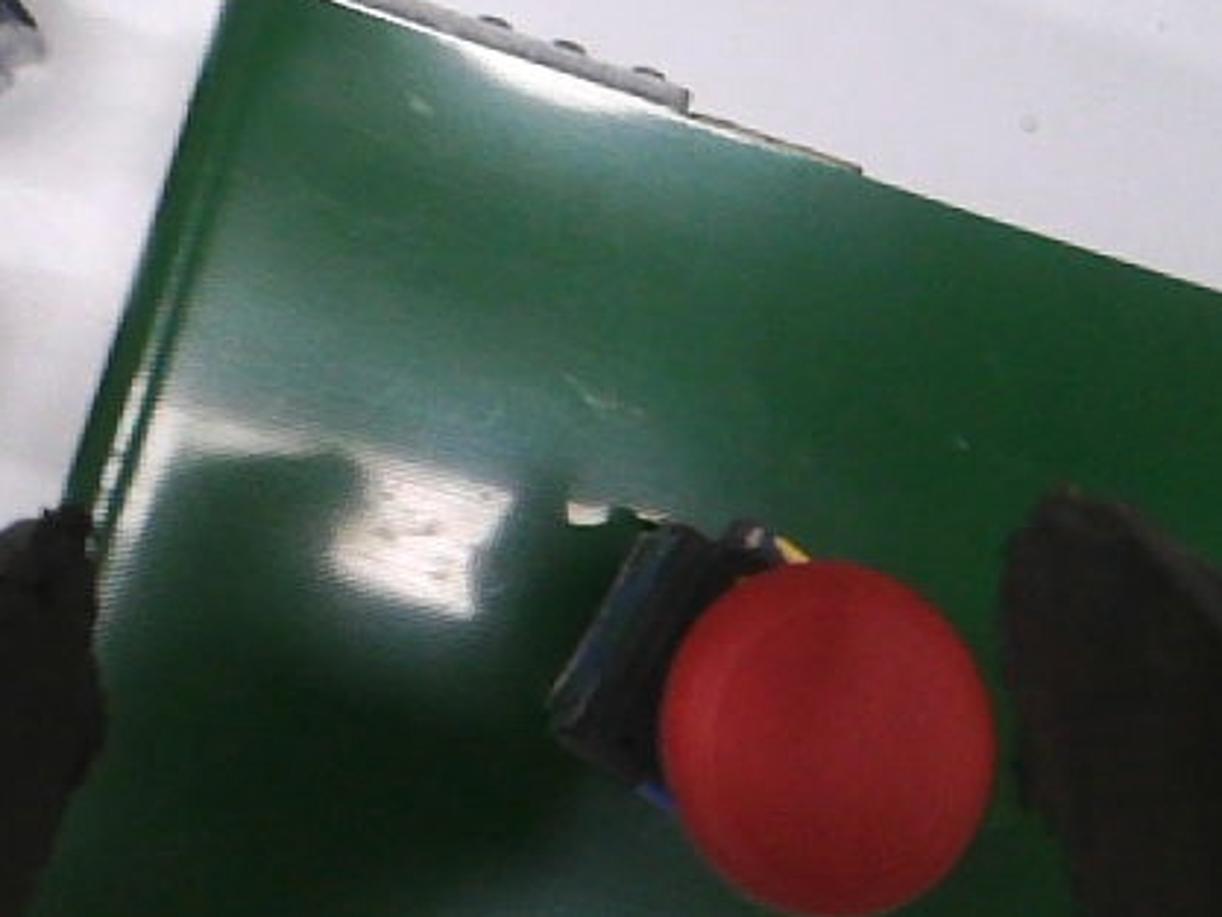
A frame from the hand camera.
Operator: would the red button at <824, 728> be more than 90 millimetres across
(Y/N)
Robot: N
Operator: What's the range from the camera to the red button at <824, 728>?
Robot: about 159 millimetres
